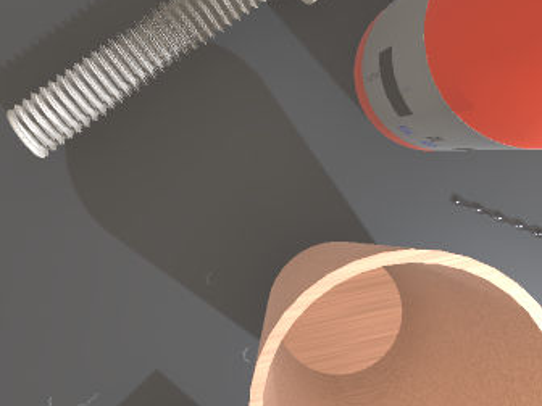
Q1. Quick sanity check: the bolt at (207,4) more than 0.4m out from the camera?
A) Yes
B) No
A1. B) No

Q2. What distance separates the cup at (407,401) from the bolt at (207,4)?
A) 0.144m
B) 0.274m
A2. A) 0.144m

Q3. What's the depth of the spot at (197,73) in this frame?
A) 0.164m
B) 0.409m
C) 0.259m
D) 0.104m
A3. C) 0.259m

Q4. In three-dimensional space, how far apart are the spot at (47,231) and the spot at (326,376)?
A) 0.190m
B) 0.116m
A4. B) 0.116m

